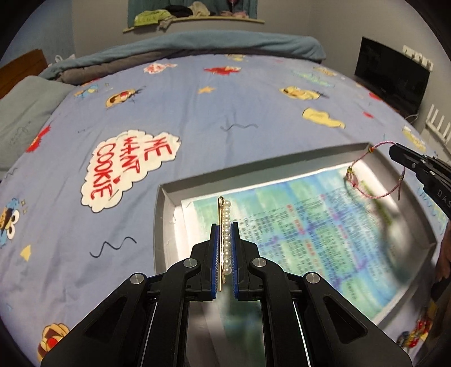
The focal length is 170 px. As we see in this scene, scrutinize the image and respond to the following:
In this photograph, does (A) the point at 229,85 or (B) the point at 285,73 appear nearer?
(A) the point at 229,85

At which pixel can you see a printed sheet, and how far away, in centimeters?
(309,231), 15.2 centimeters

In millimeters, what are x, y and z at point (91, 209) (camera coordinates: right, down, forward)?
(-163, 28, 163)

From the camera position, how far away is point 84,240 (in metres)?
0.138

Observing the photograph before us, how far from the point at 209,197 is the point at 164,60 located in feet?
2.826

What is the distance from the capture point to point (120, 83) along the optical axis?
470mm

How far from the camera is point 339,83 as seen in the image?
521 mm

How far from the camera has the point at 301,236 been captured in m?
0.150

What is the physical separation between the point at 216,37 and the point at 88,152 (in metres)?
0.916

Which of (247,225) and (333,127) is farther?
(333,127)

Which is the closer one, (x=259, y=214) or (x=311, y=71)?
(x=259, y=214)

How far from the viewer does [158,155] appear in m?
0.219

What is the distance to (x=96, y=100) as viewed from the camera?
1.252 feet

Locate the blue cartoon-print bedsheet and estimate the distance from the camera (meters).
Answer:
(197,113), 0.296 meters

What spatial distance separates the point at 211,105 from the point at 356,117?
361 mm

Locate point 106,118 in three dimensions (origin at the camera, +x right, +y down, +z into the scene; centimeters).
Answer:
(-27.1, -15.3, 30.3)

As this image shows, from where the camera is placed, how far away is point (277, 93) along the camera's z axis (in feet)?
1.198

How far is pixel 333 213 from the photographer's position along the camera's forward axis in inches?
6.38

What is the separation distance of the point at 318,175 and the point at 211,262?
0.575 feet
